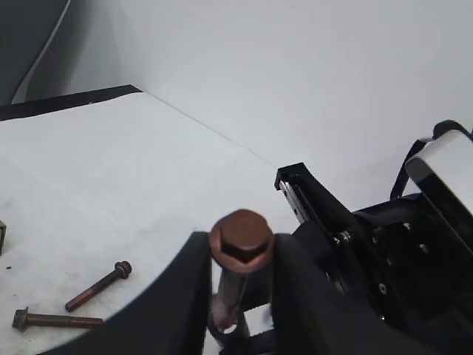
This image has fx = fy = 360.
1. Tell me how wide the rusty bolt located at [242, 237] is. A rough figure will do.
2 centimeters
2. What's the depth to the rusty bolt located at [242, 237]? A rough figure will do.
11 centimeters
